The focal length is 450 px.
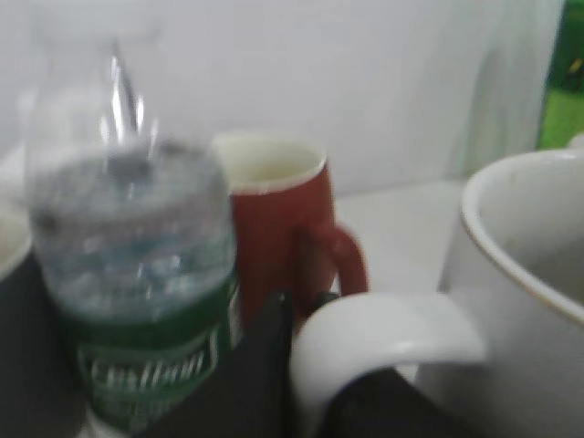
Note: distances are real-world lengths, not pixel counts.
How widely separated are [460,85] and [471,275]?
12.61 inches

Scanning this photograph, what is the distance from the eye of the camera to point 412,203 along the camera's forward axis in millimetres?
354

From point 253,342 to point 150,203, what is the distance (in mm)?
55

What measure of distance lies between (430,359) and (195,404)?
3.8 centimetres

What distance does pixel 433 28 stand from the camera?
13.13 inches

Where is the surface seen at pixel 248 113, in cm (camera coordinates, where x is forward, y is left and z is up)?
(31.6, 3.1, 6.4)

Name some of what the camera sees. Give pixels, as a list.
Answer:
- water bottle (138, 302)

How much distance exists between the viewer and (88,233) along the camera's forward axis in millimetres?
122

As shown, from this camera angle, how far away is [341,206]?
0.351 meters

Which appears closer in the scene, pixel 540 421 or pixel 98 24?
pixel 540 421

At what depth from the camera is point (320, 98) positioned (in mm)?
328

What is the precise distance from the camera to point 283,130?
0.329 metres

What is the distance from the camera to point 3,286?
13.7 cm

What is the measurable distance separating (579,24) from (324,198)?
20.2cm

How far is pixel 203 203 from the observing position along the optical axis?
13.4cm

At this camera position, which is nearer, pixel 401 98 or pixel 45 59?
pixel 45 59

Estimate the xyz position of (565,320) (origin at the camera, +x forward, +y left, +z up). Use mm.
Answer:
(61, -37, -16)

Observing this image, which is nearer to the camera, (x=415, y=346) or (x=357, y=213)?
(x=415, y=346)
